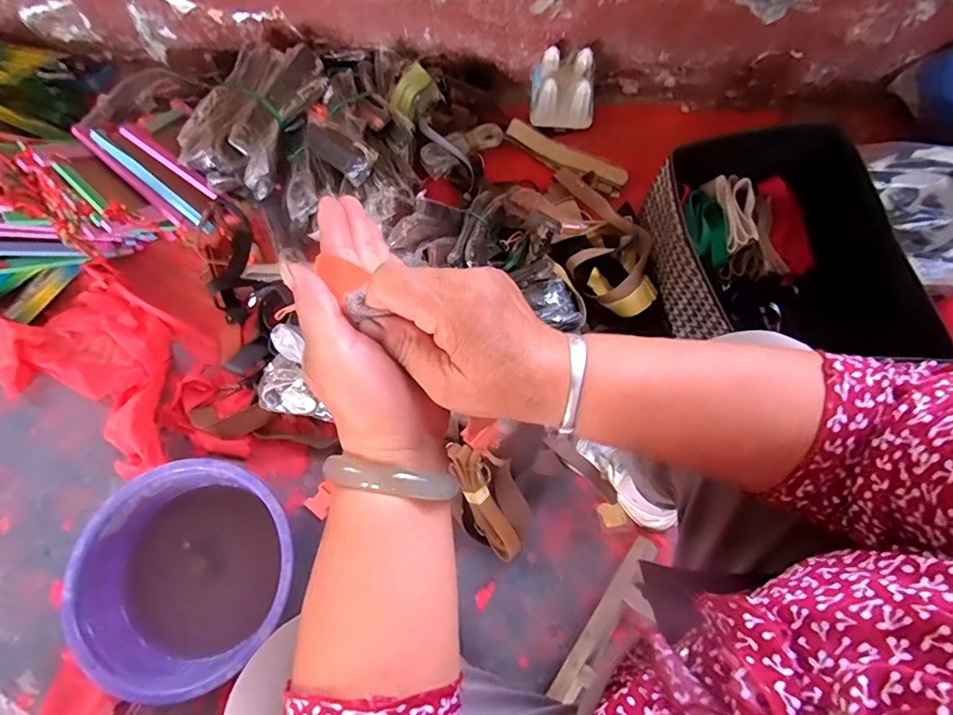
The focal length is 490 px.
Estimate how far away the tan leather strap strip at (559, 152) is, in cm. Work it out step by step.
Endpoints: (506, 129), (624, 186)
Real size ≈ 25.8 cm
Size in pixels = sqrt((624 - 506)^2 + (186 - 129)^2) = 131 px
Distance = focal length * real size / size in pixels = 490 * 25.8 / 131 = 96.5 cm
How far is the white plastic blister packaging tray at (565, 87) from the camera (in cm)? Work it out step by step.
Endpoints: (556, 45), (556, 129)
Real size ≈ 16.4 cm
Size in pixels = 129 - 45 = 84 px
Distance = focal length * real size / size in pixels = 490 * 16.4 / 84 = 95.7 cm
